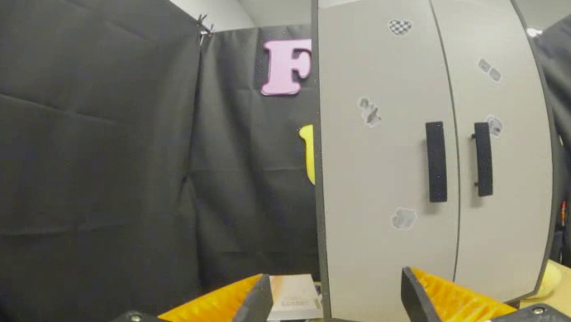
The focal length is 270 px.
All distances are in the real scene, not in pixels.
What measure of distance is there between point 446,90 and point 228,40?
1.312 meters

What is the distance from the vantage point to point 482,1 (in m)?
0.438

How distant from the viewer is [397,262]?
1.412 ft

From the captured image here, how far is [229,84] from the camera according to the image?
1.309 m

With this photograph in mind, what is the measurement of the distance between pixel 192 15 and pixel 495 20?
1581 mm

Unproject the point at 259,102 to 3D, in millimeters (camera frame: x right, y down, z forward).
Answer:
(-140, -333, 1304)

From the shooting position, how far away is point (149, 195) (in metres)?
0.962

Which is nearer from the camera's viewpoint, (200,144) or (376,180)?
(376,180)

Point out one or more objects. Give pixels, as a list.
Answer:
- shoe cabinet (427, 156)

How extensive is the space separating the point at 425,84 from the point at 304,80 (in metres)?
0.993

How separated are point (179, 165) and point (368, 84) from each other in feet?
3.182

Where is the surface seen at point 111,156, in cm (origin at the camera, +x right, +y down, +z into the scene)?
(-63.4, -0.4, 80.4)

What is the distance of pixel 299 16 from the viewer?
313.8 cm

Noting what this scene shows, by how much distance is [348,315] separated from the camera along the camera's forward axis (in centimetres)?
48.5

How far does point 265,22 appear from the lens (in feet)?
10.908

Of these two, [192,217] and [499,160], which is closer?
[499,160]

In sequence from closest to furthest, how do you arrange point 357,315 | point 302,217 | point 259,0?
point 357,315 < point 302,217 < point 259,0

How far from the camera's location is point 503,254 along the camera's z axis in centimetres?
36.1
